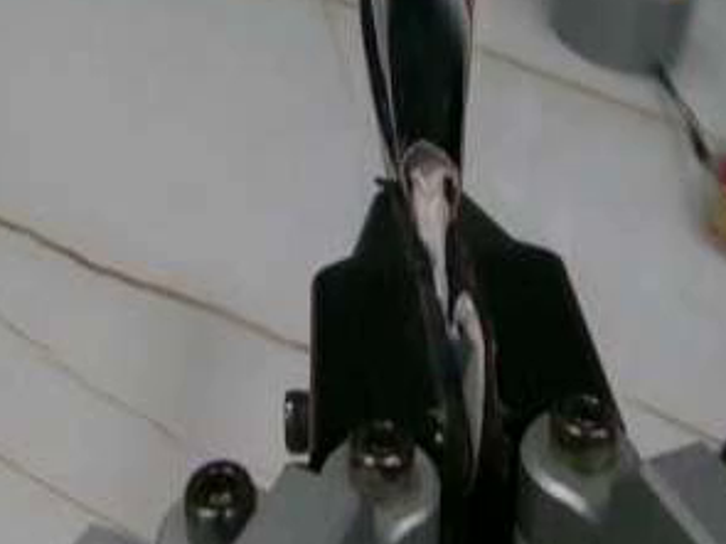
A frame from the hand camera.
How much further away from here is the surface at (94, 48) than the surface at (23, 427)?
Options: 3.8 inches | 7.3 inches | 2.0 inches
7.3 inches
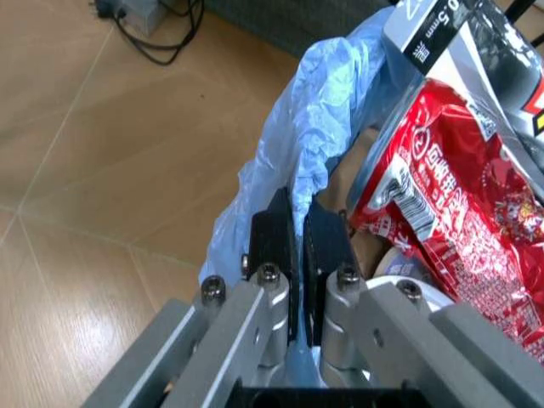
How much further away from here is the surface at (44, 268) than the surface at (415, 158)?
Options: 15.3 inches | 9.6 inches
15.3 inches
